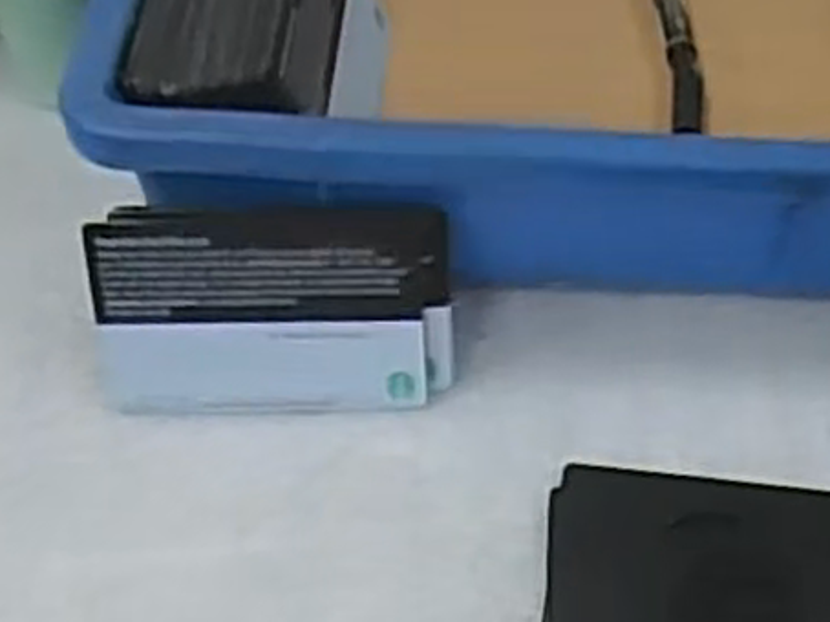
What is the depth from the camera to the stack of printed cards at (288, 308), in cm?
35.9
